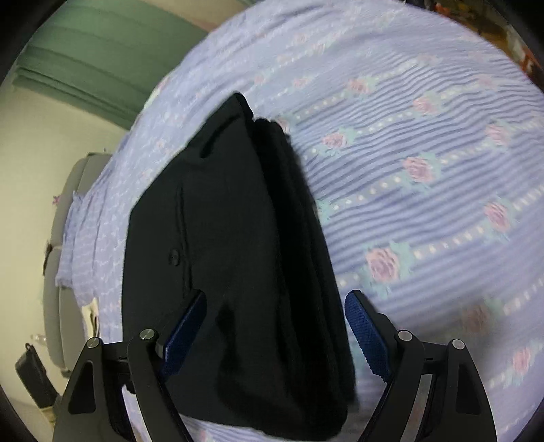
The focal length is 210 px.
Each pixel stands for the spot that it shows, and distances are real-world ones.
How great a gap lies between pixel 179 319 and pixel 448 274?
13.1 cm

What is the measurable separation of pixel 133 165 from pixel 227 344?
1.928 feet

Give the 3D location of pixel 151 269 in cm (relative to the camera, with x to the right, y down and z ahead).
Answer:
(-15.2, 4.4, 22.1)

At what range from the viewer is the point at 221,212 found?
163mm

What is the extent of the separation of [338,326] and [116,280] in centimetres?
48.8

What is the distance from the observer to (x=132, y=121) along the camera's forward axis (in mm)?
1743

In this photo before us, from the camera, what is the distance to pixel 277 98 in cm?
18.2

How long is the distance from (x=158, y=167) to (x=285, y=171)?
0.951 feet

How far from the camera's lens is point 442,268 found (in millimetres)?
81

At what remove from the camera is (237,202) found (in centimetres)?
15.3

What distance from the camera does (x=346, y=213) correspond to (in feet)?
0.394

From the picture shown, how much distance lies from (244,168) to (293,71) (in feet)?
0.466

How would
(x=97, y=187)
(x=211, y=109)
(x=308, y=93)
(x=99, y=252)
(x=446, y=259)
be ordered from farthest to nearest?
(x=97, y=187) > (x=99, y=252) > (x=211, y=109) > (x=308, y=93) > (x=446, y=259)

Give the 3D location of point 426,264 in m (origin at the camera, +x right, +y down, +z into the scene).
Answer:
(0.077, 0.016, 0.087)

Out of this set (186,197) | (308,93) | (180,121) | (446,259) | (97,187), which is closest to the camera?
(446,259)

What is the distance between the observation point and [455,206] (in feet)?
0.271

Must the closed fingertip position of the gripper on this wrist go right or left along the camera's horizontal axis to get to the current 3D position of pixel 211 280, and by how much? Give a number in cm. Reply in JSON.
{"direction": "left", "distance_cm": 5.0}

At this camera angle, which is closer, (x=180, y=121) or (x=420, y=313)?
(x=420, y=313)

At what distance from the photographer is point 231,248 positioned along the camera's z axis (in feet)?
0.487

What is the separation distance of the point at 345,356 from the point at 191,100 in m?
0.463

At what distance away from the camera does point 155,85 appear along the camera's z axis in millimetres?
1457

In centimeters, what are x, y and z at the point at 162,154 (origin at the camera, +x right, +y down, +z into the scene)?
(-21.1, -14.6, 33.0)

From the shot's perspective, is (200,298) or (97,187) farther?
(97,187)

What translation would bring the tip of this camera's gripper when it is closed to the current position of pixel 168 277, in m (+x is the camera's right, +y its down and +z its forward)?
(-0.111, 0.009, 0.063)

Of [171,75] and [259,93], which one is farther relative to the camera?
[171,75]

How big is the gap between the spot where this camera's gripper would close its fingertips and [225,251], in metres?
0.049

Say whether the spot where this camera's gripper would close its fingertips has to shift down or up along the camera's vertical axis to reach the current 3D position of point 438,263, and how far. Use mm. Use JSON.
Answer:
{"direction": "up", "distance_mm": 21}
